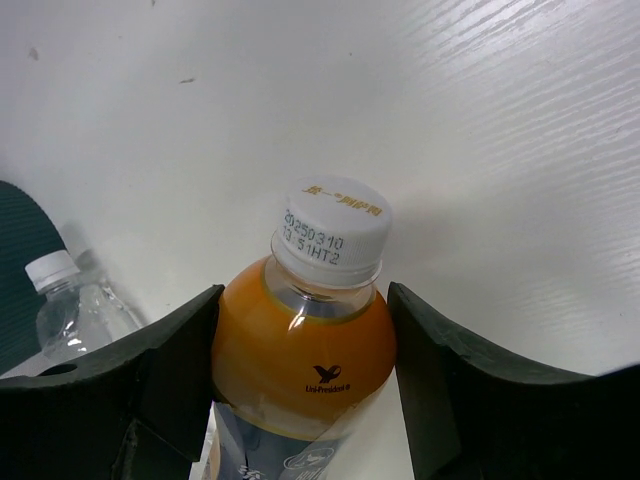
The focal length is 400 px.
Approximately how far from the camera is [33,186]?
1.102 ft

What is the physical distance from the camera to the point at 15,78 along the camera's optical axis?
1.004ft

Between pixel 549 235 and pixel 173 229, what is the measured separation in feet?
0.765

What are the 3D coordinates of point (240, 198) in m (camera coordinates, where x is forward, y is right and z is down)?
(0.248, -0.051, -0.028)

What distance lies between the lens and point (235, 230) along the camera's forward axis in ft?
0.844

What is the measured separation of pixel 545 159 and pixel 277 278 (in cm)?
13.5

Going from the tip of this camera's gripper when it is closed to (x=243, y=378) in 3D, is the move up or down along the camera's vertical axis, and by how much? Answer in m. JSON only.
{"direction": "down", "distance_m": 0.019}

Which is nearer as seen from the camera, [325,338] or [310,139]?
[325,338]

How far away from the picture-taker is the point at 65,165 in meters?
0.311

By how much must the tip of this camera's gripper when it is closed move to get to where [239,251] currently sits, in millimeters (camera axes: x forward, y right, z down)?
(111, -49, -14)

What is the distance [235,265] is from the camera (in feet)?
0.872

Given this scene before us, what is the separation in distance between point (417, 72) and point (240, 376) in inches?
6.10

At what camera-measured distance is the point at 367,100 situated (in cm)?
19.9

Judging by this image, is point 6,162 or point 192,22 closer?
point 192,22

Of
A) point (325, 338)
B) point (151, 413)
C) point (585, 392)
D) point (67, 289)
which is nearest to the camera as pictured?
point (585, 392)

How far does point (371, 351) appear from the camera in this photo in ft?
0.372

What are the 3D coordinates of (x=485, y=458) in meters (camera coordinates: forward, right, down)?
(0.067, 0.028, 0.037)

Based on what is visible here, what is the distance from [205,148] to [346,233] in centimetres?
18.2

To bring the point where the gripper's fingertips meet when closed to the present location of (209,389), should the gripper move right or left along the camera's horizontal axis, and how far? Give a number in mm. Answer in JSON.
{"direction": "left", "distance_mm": 30}

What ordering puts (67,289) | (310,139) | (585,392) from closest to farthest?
1. (585,392)
2. (310,139)
3. (67,289)

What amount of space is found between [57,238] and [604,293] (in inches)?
15.34

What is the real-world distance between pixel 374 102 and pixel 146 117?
0.519 feet

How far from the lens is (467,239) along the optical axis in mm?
197

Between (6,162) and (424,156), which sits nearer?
(424,156)

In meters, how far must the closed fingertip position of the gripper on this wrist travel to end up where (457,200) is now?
0.094

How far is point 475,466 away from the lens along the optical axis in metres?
0.071

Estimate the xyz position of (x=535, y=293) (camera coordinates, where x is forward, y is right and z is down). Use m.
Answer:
(0.191, 0.104, 0.025)
